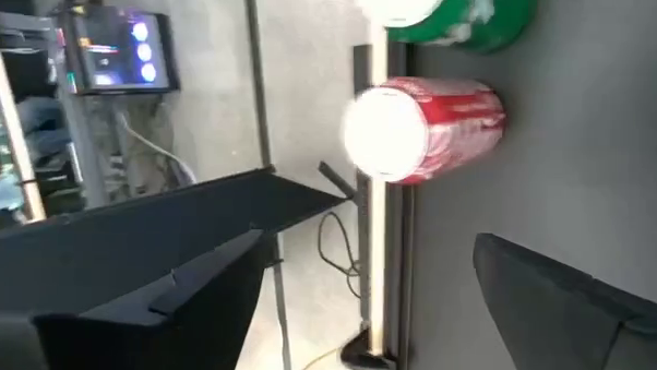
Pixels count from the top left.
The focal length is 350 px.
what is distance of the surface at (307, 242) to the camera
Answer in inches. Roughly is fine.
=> 73
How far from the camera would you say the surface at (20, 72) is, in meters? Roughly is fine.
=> 2.85
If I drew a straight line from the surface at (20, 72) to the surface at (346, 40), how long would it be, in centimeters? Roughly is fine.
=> 296
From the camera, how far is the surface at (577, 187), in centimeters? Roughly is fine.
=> 25
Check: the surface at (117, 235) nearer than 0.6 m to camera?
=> No.
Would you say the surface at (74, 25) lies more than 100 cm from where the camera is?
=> Yes.
